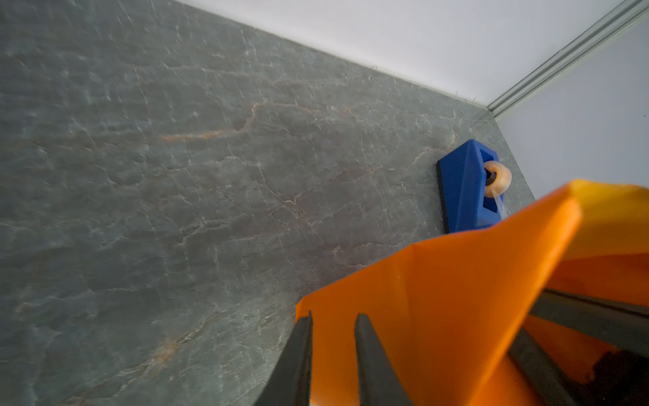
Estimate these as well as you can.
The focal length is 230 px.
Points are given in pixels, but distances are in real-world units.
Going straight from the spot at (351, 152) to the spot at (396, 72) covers 26.3 cm.
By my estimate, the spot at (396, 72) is 47.0 cm from the camera.
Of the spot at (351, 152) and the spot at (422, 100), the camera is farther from the spot at (422, 100).
